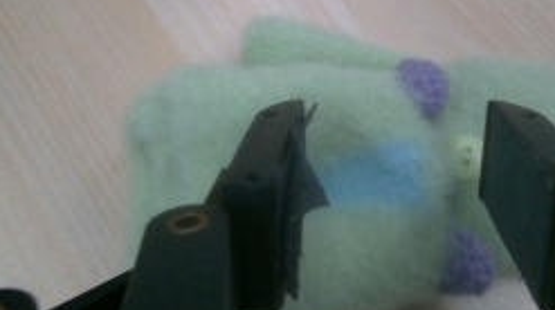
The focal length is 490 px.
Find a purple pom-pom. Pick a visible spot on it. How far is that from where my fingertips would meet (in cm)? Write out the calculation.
Where the fingertips would meet: pixel (388, 133), depth ≈ 11.2 cm
Purple pom-pom: pixel (421, 77), depth ≈ 11.0 cm
Ahead = object depth - fingertip depth = 11.0 - 11.2 = -0.2 cm
Right of the fingertips ≈ 0.7 cm
Down from the fingertips ≈ -1.3 cm
Straight-line distance = √(ahead² + right² + down²) = √((-0.2)² + 0.7² + (-1.3)²) = 1.5 cm
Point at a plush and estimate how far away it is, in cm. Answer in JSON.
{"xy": [401, 245], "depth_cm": 9.1}
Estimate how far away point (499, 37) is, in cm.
15.5
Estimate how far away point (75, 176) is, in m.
0.136
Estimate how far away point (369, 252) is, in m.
0.090
